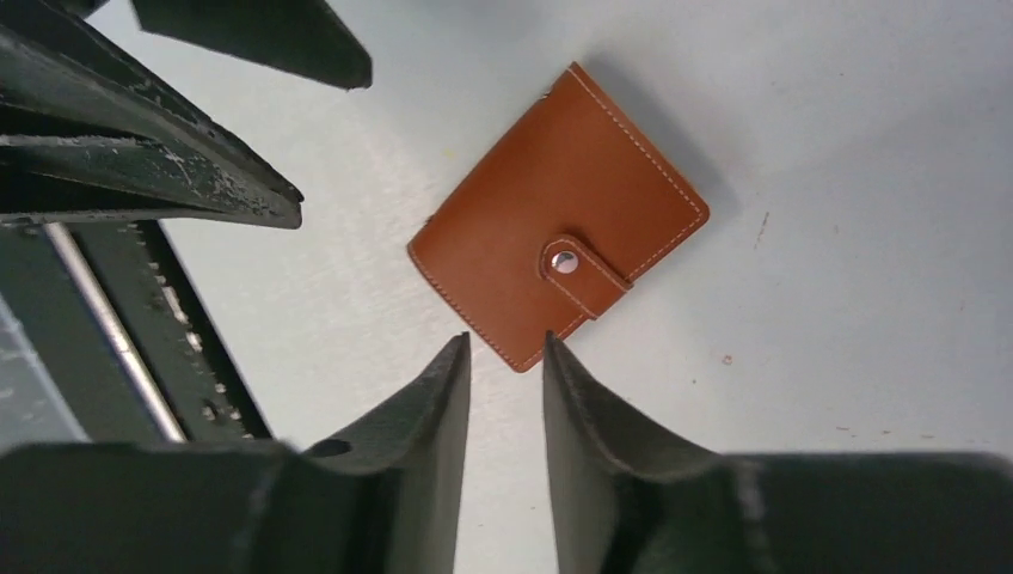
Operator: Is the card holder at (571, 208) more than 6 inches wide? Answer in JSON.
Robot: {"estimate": false}
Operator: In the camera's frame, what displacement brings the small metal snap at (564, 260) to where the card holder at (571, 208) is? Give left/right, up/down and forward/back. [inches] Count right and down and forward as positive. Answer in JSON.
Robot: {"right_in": 0.1, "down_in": -0.8, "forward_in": -0.1}
